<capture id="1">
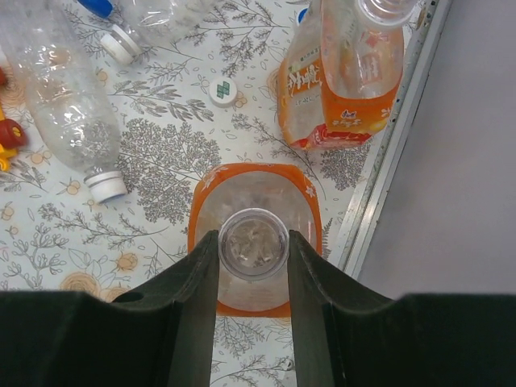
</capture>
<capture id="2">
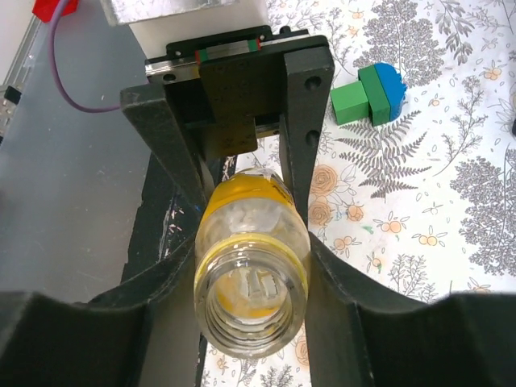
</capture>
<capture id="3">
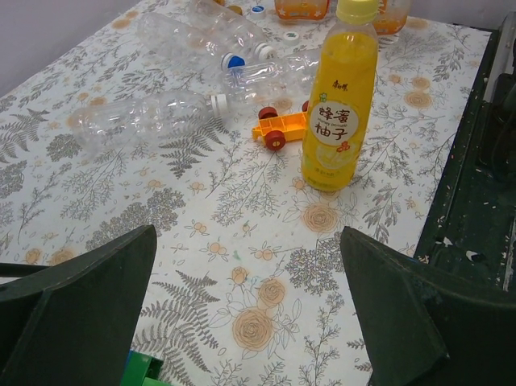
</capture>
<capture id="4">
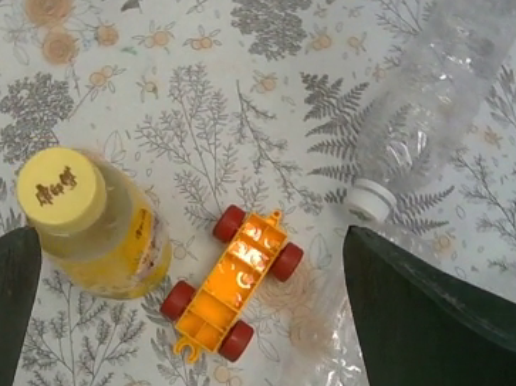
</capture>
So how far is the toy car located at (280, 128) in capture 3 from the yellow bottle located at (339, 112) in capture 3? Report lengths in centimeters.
roughly 16.0cm
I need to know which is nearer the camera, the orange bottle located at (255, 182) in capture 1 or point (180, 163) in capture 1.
the orange bottle located at (255, 182) in capture 1
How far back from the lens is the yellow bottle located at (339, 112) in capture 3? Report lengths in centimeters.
roughly 29.2cm
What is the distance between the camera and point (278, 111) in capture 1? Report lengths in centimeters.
roughly 31.8cm
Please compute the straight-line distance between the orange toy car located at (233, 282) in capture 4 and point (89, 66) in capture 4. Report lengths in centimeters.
roughly 20.4cm
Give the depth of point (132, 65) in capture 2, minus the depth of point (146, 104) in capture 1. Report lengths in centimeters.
24.5cm
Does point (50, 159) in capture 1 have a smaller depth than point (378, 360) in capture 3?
no
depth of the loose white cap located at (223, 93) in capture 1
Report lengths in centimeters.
roughly 32.2cm
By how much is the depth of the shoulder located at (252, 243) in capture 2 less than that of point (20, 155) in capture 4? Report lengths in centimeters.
30.4cm
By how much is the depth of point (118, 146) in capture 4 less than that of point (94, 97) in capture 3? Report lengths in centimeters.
11.7cm
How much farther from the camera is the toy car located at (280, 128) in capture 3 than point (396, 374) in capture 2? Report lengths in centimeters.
39.4cm
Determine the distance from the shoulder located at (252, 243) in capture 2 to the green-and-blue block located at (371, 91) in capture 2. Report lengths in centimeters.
roughly 31.8cm
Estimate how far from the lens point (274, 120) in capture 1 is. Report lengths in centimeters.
roughly 33.8cm
